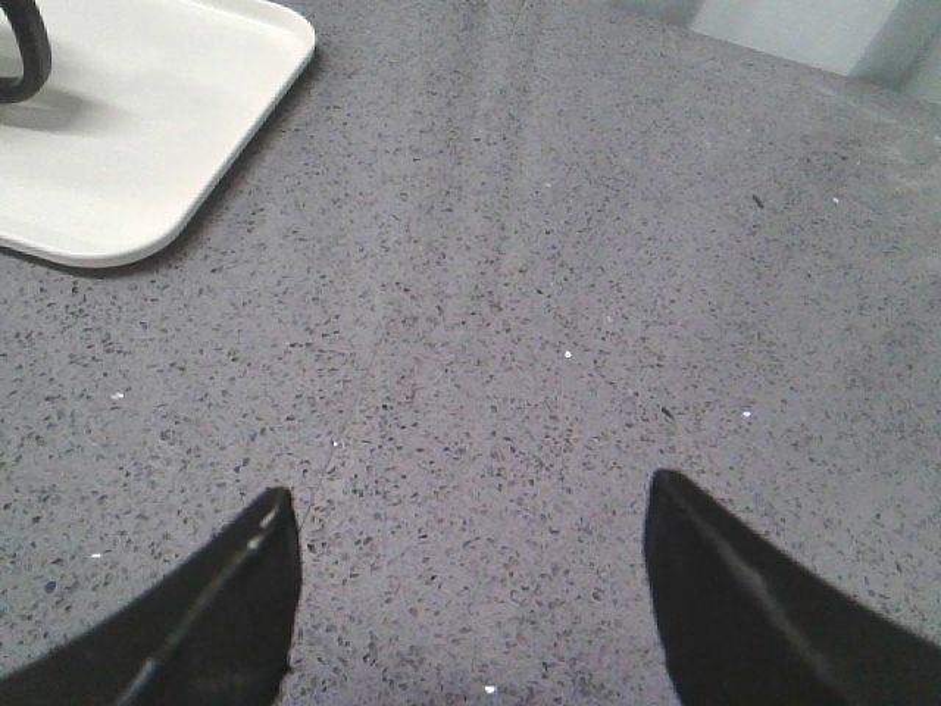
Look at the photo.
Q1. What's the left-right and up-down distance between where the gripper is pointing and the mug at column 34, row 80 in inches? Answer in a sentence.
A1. Translate 7.6 inches left and 2.5 inches up.

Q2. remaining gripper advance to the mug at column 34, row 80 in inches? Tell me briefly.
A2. Roughly 9.3 inches ahead of the tips.

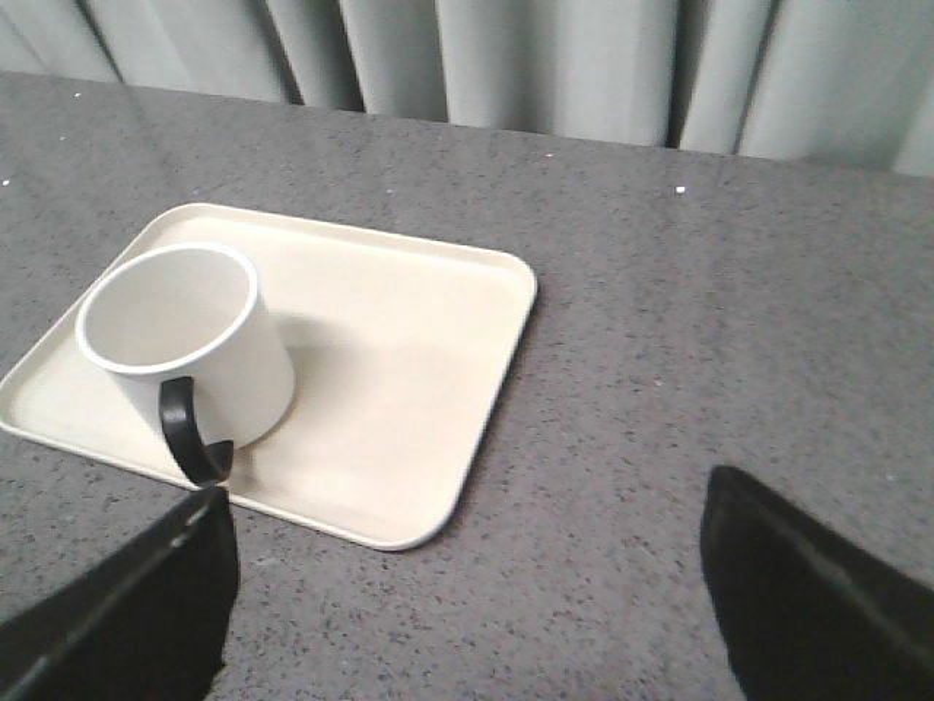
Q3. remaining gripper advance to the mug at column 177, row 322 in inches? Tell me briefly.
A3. Roughly 12.1 inches ahead of the tips.

